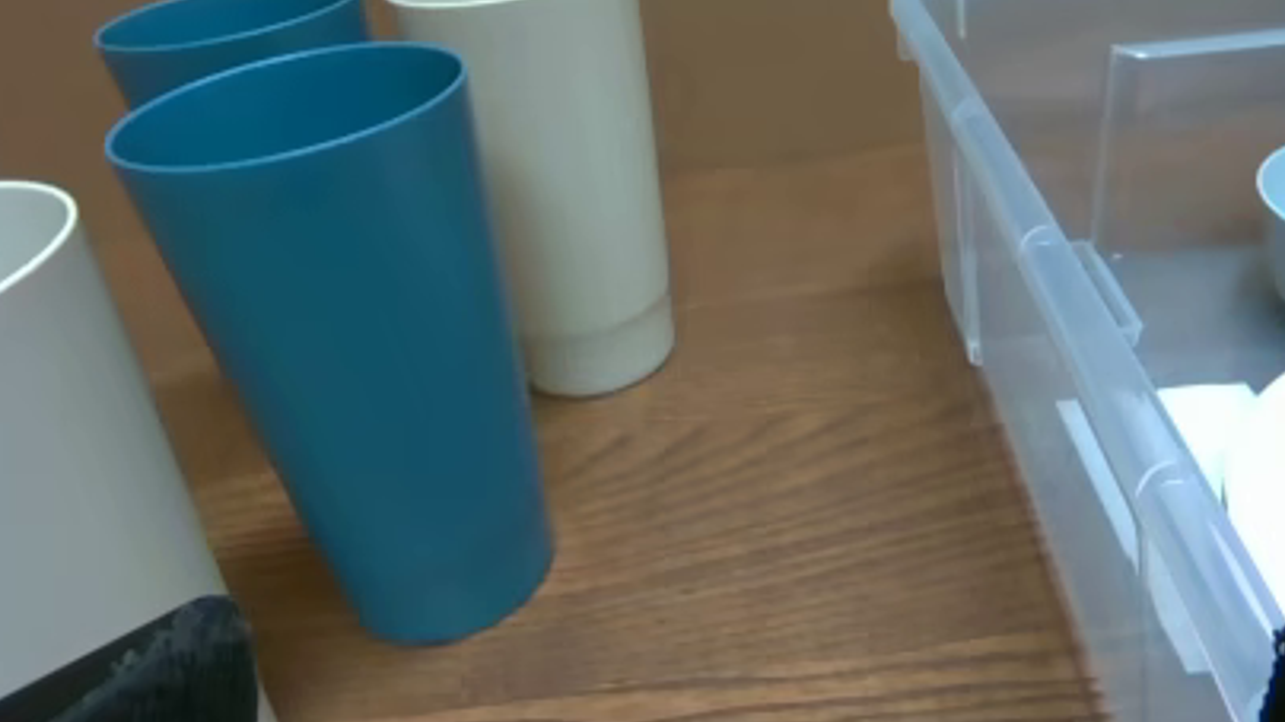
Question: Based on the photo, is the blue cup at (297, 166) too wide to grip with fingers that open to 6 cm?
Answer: yes

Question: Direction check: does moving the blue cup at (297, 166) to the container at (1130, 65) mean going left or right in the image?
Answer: right

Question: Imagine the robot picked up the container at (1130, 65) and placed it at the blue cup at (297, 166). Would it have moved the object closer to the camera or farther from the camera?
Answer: closer

